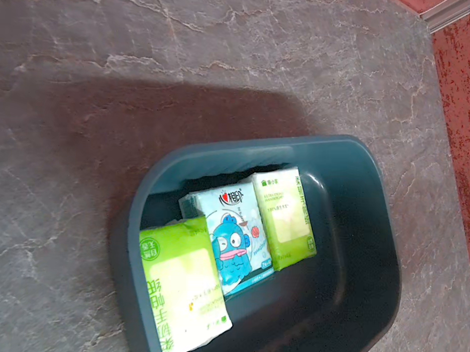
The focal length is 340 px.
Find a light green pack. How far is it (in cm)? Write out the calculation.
Position in the image: (191, 318)
Edges: (169, 225), (199, 346)
Apparent size = √((199 − 169)² + (346 − 225)²) = 125 px
Physical size ≈ 7.2 cm
Depth = focal length × physical size ÷ apparent size = 340 × 7.2 ÷ 125 = 19.6 cm
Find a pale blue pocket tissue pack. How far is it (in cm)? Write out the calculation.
Position in the image: (228, 208)
Edges: (211, 189), (258, 281)
Apparent size = √((258 − 211)² + (281 − 189)²) = 103 px
Physical size ≈ 7.0 cm
Depth = focal length × physical size ÷ apparent size = 340 × 7.0 ÷ 103 = 23.1 cm
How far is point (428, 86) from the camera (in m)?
0.61
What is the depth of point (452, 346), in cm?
55.0
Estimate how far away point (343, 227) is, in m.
0.36
